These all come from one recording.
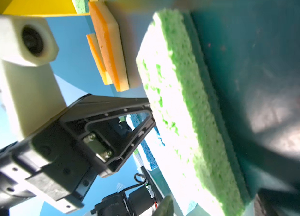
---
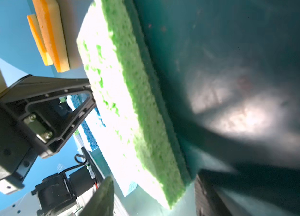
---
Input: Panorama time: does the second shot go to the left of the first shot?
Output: No.
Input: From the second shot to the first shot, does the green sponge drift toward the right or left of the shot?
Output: Right.
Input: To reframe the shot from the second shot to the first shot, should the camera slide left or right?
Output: Left.
